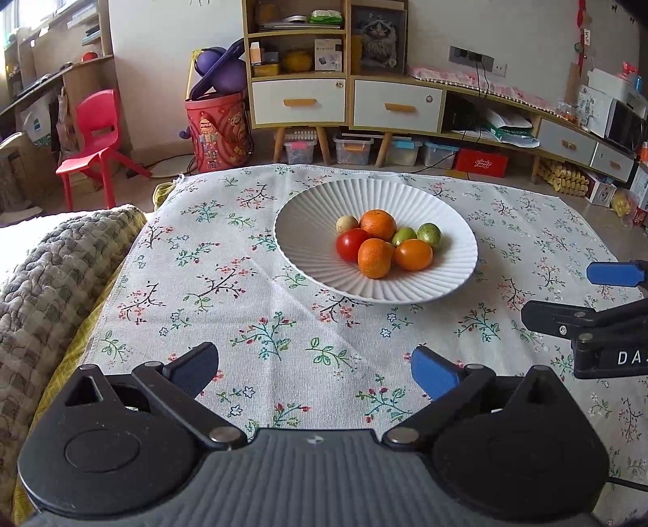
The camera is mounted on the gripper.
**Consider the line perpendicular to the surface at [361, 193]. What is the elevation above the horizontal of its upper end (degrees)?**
62°

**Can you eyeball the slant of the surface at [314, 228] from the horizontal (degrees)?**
24°

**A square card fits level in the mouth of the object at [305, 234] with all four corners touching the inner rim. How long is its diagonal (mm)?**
197mm

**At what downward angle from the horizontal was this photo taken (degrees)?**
42°

